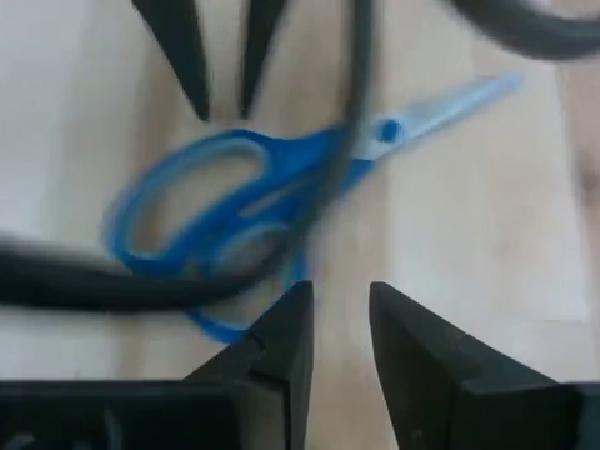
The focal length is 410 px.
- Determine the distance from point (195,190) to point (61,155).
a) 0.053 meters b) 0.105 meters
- a
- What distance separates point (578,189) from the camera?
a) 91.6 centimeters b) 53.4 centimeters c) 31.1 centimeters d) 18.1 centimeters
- d
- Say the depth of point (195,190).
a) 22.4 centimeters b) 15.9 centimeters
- b
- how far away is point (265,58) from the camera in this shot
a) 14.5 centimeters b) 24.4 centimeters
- a
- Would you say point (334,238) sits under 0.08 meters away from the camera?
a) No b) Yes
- a
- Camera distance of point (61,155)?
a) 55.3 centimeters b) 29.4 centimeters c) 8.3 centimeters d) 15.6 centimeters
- d
